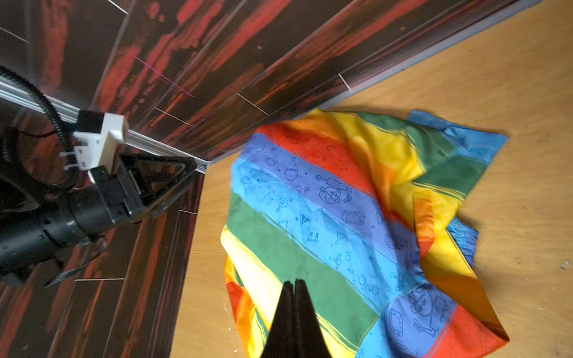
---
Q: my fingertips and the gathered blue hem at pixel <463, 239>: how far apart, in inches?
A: 11
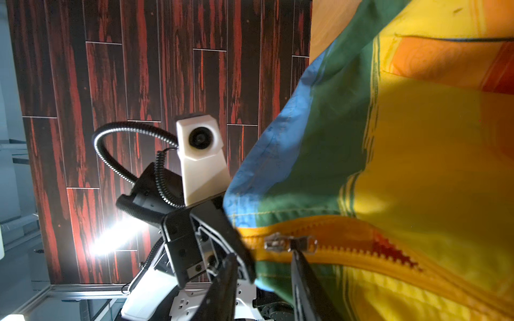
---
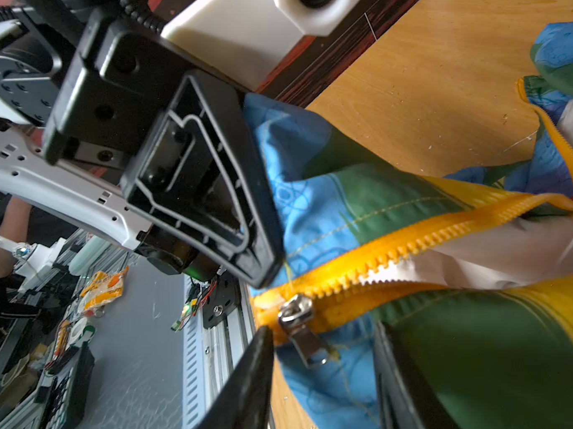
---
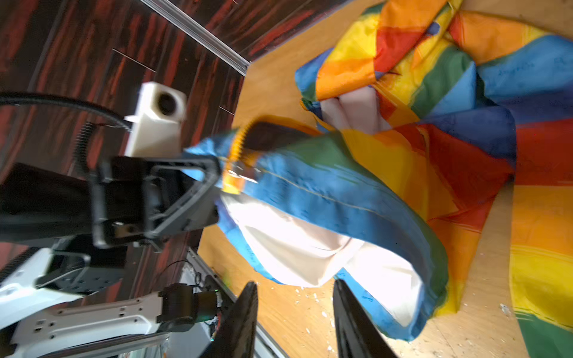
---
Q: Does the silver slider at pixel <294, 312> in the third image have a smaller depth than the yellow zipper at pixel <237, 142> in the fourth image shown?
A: yes
